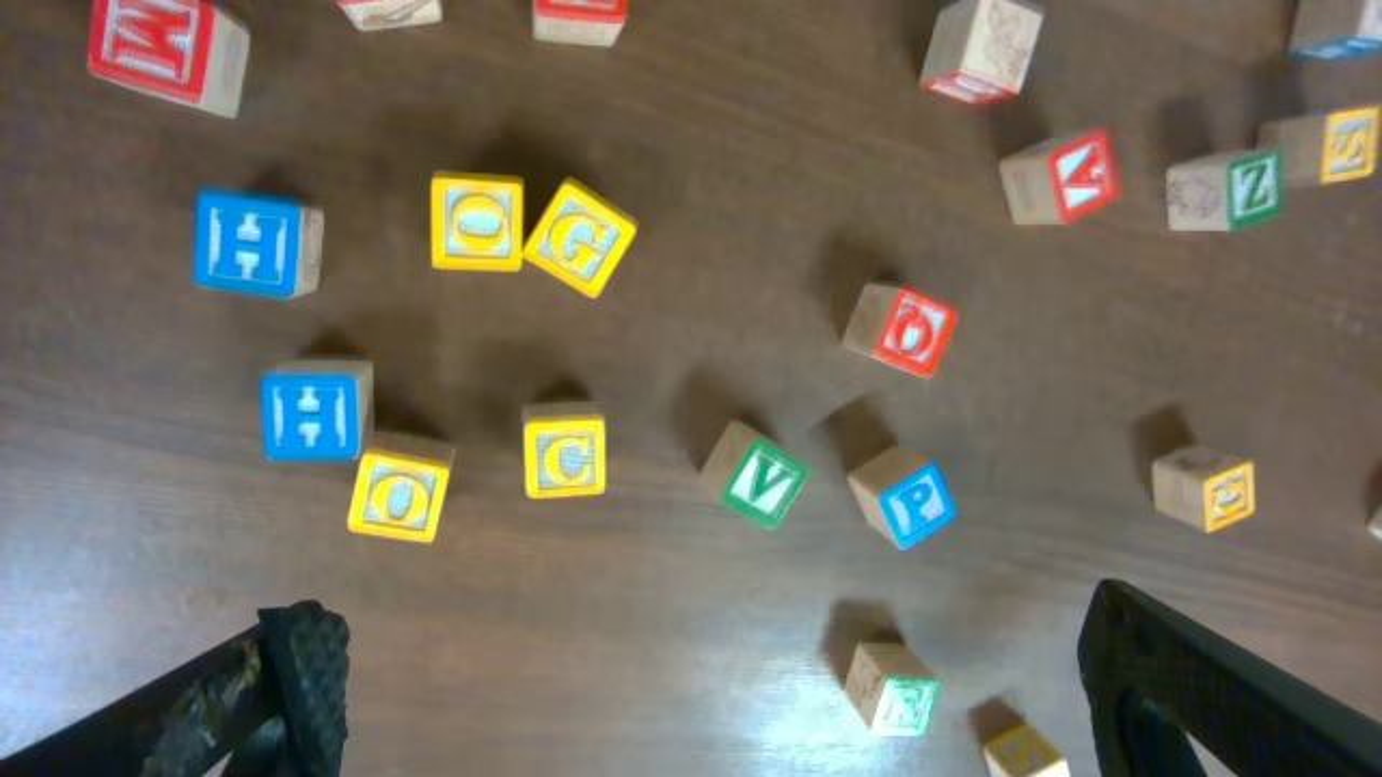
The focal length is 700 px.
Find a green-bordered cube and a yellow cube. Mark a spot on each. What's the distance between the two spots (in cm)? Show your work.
Green-bordered cube: at (756, 475), depth ~ 28.7 cm
Yellow cube: at (584, 236), depth ~ 25.0 cm
Gap across the image ~ 11.1 cm
Depth gap = 28.7 - 25.0 = 3.7 cm
Distance = sqrt(gap across the image**2 + depth gap**2) = sqrt(11.1**2 + 3.7**2) = 11.7 cm
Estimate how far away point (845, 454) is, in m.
0.329
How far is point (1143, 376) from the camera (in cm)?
36.1
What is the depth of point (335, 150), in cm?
25.3
